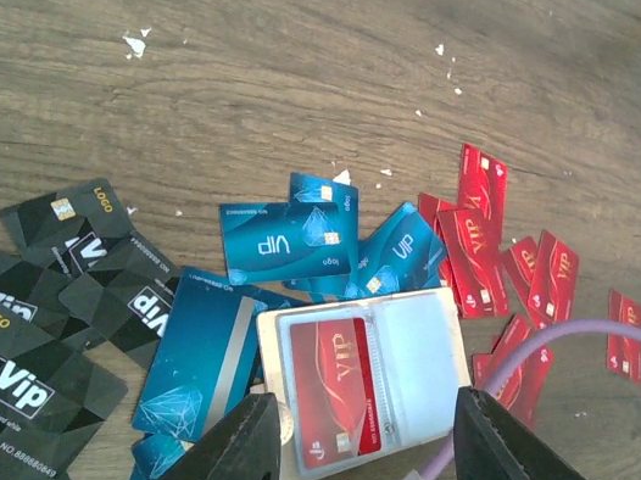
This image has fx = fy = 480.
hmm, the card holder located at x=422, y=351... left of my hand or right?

right

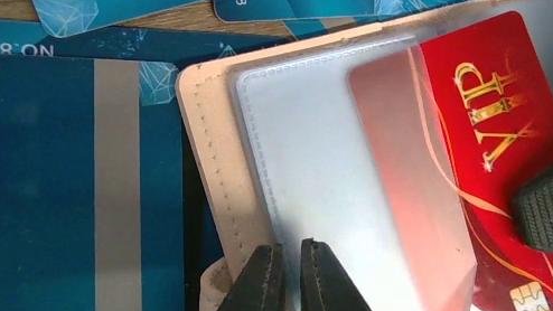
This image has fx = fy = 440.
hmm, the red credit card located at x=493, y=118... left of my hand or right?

right

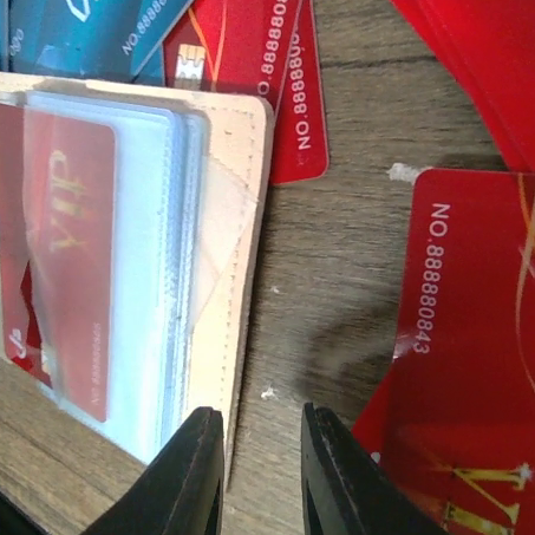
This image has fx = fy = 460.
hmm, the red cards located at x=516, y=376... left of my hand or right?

right

